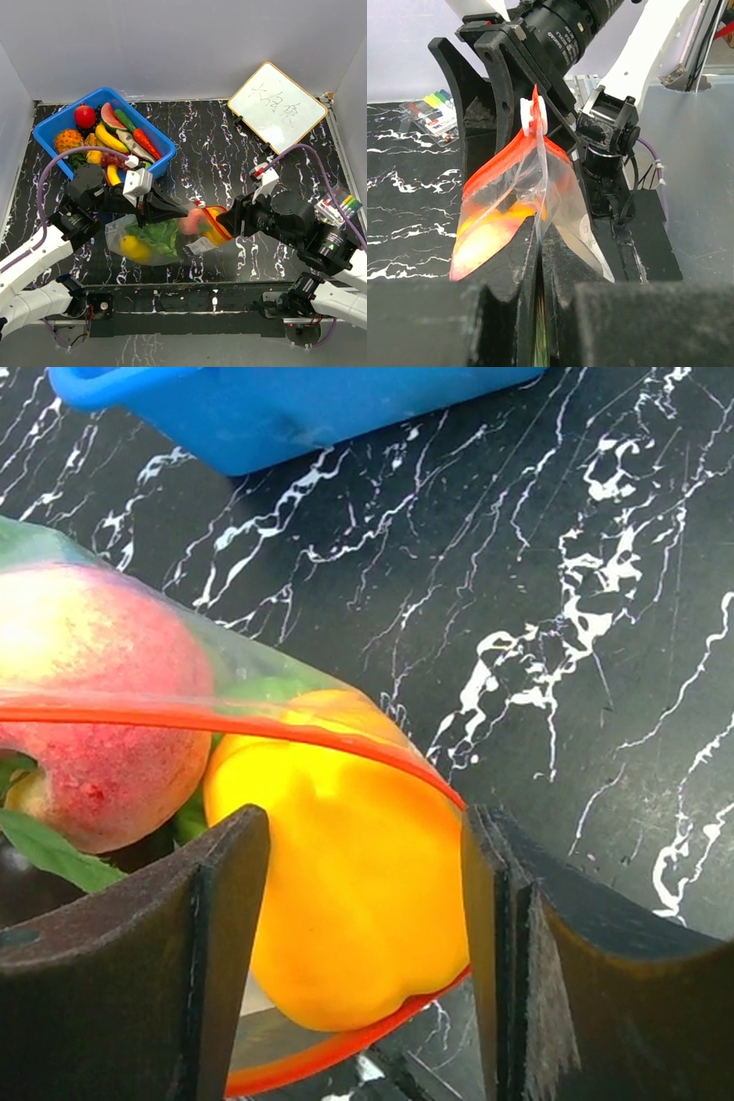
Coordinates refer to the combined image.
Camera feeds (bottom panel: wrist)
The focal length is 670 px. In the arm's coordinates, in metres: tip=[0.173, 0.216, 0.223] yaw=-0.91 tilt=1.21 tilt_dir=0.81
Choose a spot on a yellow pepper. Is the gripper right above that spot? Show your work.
Yellow pepper: at (347, 888)
Going straight down, the gripper lands at: (369, 819)
Offset right in the image ≈ -0.007 m
Offset up in the image ≈ -0.014 m
Image right, in the arm's axes = (cos(yaw), sin(yaw)) = (cos(-0.91), sin(-0.91)) = (0.614, -0.790)
Image up, in the arm's axes = (-sin(yaw), cos(yaw)) = (0.790, 0.614)
Move = offset right * image right + offset up * image up = -0.007 * (0.614, -0.790) + (-0.014) * (0.790, 0.614) = (-0.015, -0.003) m
Target = tip + move = (0.173, 0.216) + (-0.015, -0.003) = (0.158, 0.213) m
Length of the move = sqrt((-0.015)^2 + (-0.003)^2) = 0.015 m
Lined up (within 0.02 m)? 0.015 < 0.02, so yes
